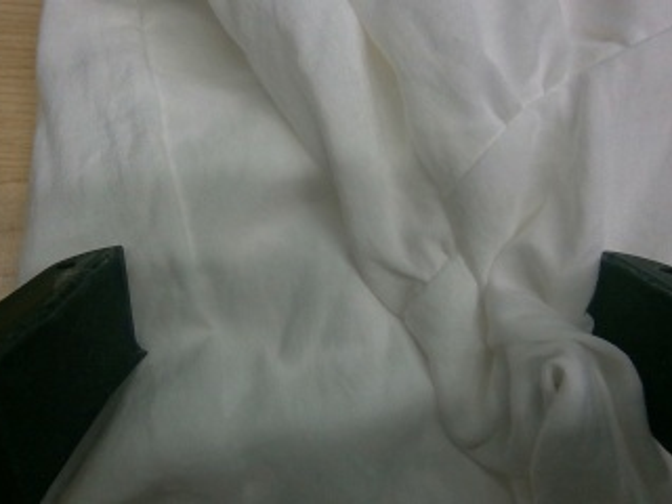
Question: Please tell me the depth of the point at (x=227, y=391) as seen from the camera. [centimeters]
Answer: 8.3

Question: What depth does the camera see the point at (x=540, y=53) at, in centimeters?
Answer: 13.0

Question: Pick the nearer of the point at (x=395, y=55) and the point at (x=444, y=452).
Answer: point at (x=444, y=452)

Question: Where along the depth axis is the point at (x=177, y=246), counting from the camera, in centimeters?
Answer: 9.0

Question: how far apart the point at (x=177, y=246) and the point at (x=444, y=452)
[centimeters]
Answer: 6.5

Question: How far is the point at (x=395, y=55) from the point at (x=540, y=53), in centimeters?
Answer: 4.8

